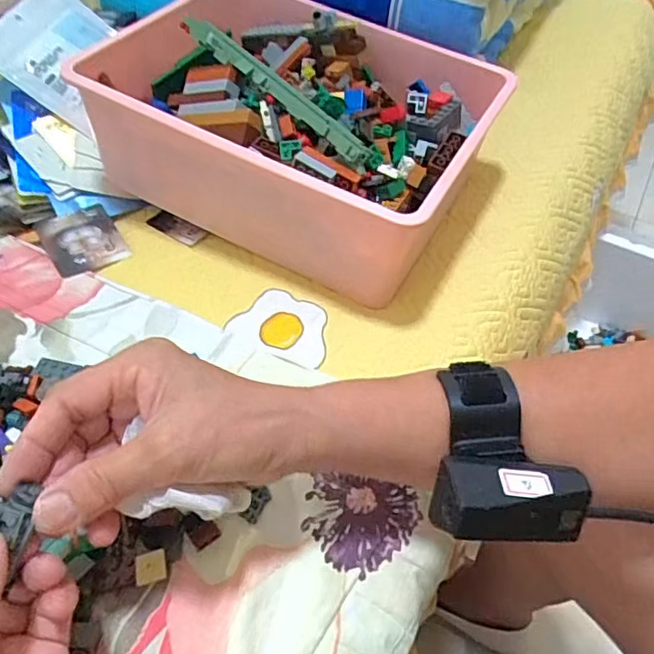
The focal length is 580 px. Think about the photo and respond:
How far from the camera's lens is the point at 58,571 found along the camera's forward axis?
0.844ft

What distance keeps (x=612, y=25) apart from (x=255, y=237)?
62.5 cm

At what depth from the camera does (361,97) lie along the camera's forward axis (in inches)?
18.30

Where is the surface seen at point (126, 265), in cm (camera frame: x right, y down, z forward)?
(-16.7, -5.2, 48.9)

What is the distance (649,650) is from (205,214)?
0.450 metres

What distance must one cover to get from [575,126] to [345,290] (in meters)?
0.359

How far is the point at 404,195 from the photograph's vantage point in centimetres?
43.6

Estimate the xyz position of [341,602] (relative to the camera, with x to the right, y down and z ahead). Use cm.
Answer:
(0.8, 15.0, 32.1)

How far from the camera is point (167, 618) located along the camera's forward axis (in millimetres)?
313

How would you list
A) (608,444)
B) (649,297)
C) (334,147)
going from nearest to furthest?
(608,444), (334,147), (649,297)

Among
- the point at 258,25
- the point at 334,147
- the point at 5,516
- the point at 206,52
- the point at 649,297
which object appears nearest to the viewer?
the point at 5,516

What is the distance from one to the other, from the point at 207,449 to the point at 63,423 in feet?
0.236

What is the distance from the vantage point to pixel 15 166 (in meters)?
0.515

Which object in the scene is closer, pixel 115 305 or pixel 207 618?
pixel 207 618

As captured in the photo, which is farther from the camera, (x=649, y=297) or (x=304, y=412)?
(x=649, y=297)

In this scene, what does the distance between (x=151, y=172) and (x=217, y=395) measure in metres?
0.283

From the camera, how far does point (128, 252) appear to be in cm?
49.8

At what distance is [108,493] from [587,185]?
0.565 m

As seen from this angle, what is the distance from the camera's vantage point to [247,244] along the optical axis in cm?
49.7

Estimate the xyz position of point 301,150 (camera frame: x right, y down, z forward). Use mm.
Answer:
(-19, -130, 429)

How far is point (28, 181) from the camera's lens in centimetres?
50.8

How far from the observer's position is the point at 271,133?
0.448 meters

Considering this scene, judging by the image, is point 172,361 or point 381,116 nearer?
point 172,361
